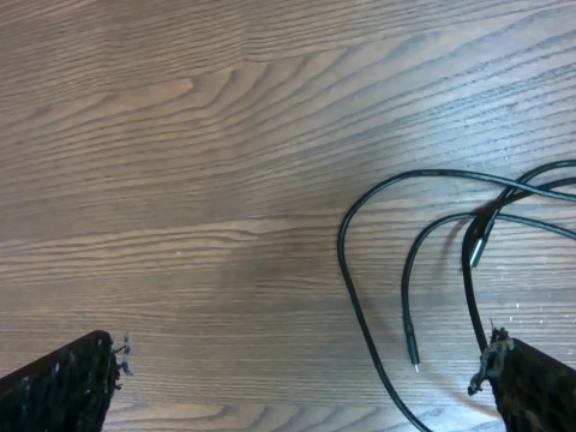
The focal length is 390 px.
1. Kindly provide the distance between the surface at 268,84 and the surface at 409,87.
approx 109mm
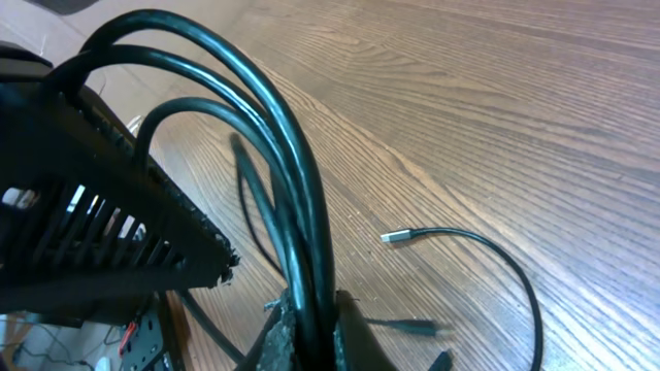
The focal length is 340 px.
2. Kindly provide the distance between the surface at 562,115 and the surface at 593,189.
approx 81mm
